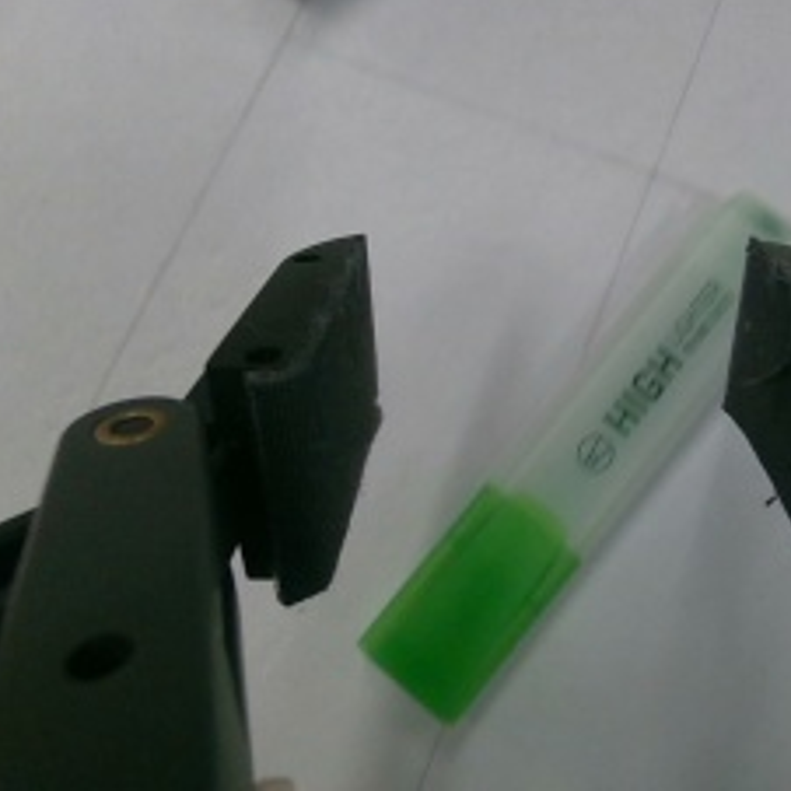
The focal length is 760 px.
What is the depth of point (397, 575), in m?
0.155
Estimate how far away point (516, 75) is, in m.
0.177
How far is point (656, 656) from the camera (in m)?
0.151
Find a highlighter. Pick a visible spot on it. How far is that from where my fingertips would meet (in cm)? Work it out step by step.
Where the fingertips would meet: at (537, 338), depth ≈ 10.8 cm
Highlighter: at (544, 512), depth ≈ 14.5 cm
Ahead = object depth − fingertip depth = 14.5 − 10.8 = 3.7 cm
Right of the fingertips ≈ 0.3 cm
Down from the fingertips ≈ 3.2 cm
Straight-line distance = √(ahead² + right² + down²) = √(3.7² + 0.3² + 3.2²) = 4.9 cm
